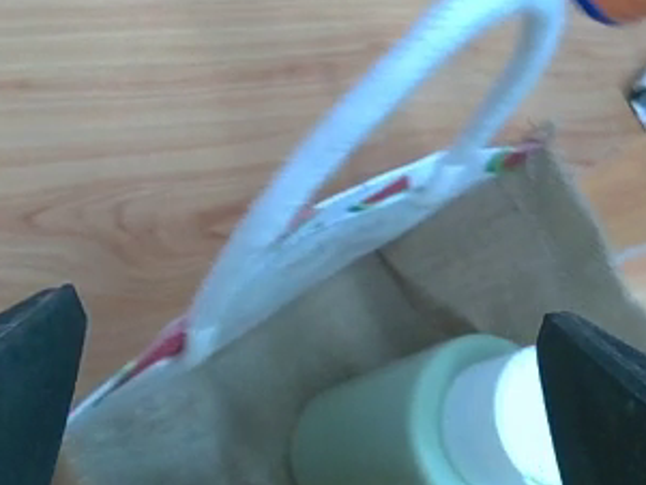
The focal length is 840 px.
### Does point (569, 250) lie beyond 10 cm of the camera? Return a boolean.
true

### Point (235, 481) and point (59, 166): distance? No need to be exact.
17 cm

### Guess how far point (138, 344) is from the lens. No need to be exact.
39 cm

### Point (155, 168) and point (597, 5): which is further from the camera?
point (155, 168)

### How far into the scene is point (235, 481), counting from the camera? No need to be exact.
38 cm

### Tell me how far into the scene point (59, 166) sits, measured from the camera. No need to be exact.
40 cm

